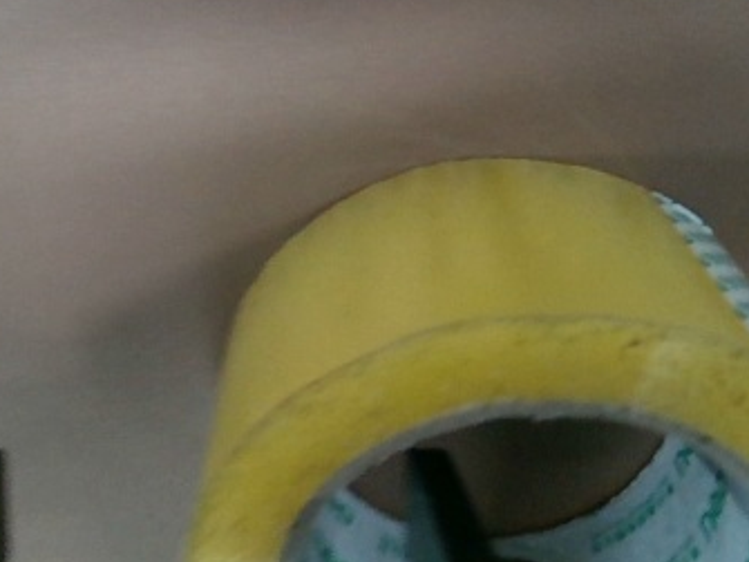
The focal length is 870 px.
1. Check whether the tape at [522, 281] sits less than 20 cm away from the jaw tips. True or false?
True.
